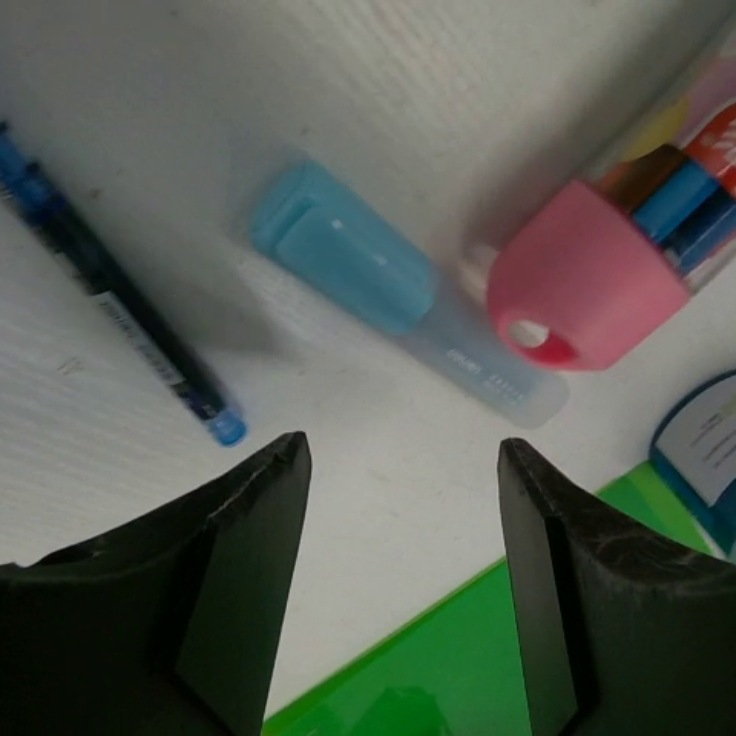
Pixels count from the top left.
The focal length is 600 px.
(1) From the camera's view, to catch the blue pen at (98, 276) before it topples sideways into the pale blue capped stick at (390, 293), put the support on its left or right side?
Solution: Right.
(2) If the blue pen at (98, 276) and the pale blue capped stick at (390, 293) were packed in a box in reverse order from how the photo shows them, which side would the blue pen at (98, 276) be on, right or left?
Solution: Right.
